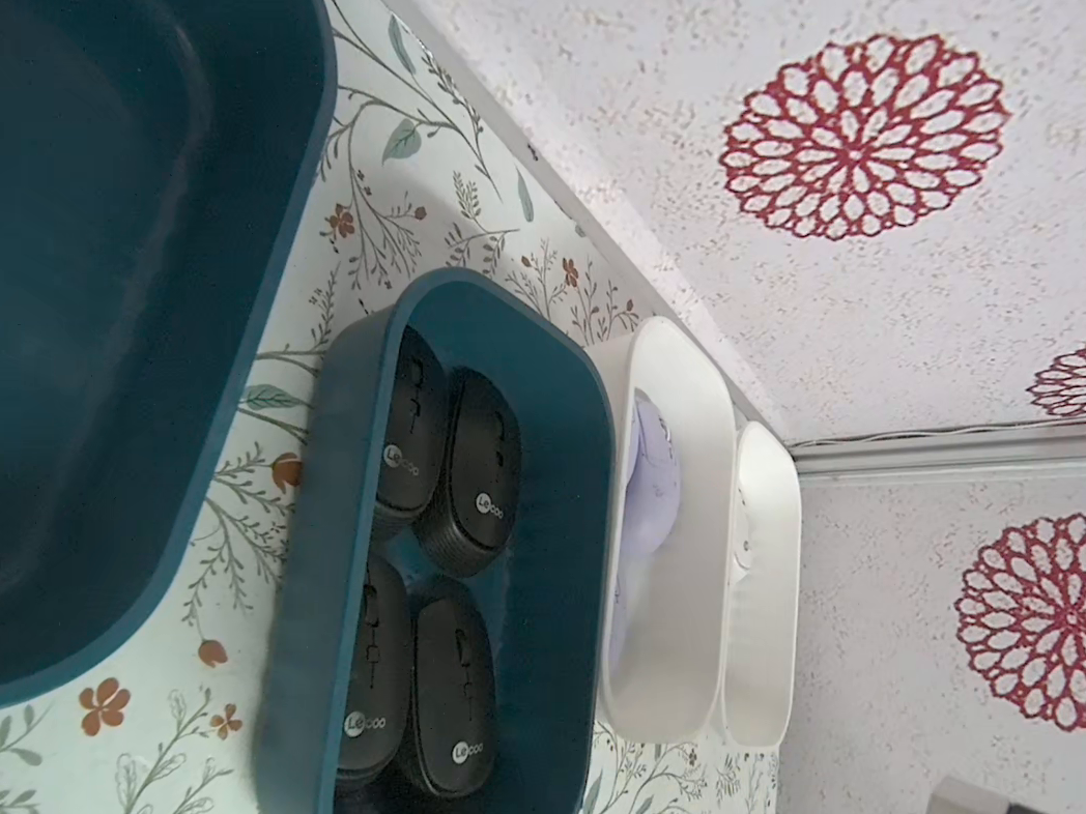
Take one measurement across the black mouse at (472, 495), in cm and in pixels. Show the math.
Real size ≈ 9.3 cm
Opposite edges: (453, 574), (498, 389)
Size in pixels = √((498 − 453)² + (574 − 389)²) = 190 px
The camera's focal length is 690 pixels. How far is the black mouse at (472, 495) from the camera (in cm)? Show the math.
Depth = focal length × real size / size in pixels = 690 × 9.3 / 190 = 33.8 cm
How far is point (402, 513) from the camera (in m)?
0.306
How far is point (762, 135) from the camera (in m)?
0.453
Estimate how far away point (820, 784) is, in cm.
81.9
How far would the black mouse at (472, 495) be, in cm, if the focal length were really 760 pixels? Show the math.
Depth = focal length × real size / size in pixels = 760 × 9.3 / 190 = 37.2 cm
